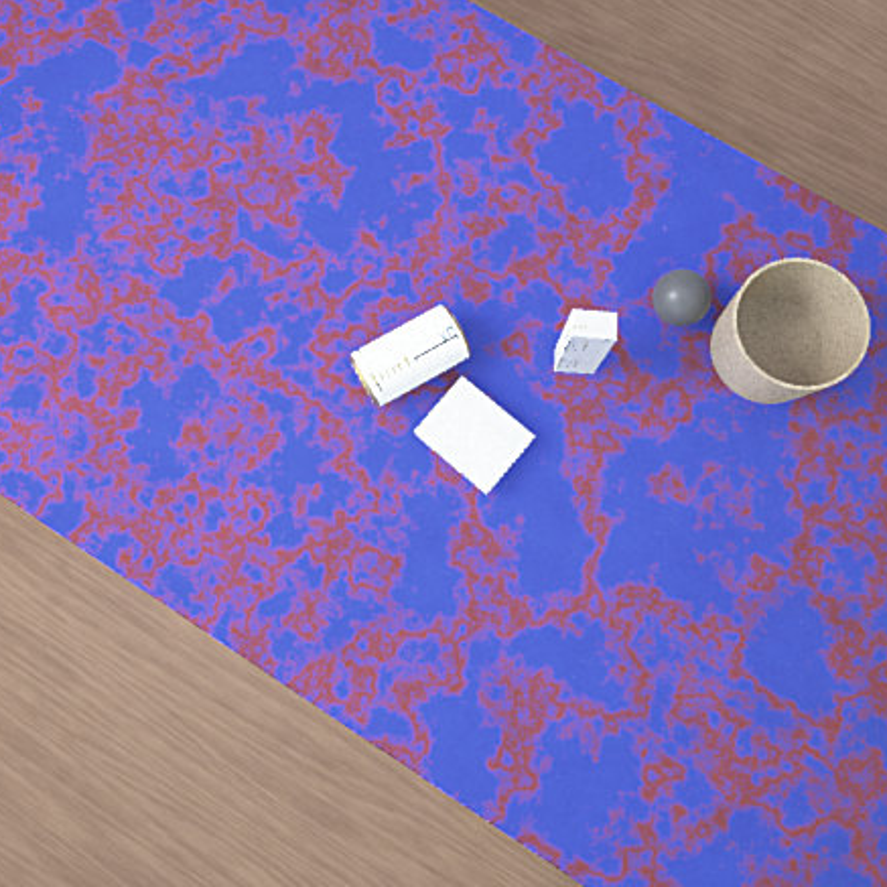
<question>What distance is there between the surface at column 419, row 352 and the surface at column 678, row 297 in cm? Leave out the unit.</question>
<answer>28.9</answer>
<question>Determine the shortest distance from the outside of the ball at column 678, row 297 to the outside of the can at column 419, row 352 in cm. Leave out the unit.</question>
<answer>21.2</answer>
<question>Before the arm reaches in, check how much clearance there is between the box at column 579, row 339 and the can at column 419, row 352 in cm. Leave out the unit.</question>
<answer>9.6</answer>
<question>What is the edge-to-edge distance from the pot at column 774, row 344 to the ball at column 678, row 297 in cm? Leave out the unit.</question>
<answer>1.6</answer>
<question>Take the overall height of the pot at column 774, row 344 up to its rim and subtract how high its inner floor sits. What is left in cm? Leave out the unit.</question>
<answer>10.0</answer>
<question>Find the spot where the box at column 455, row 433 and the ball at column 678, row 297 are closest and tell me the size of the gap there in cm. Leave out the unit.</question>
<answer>19.6</answer>
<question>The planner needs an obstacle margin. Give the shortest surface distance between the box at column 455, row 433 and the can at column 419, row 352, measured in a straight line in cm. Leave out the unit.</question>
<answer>1.5</answer>
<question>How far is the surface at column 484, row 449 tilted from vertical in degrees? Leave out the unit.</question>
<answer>90</answer>
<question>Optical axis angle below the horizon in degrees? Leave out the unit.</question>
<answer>81</answer>
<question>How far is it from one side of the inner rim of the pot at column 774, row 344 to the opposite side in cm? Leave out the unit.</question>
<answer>13.3</answer>
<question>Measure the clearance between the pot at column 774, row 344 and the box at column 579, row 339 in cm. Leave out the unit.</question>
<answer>12.6</answer>
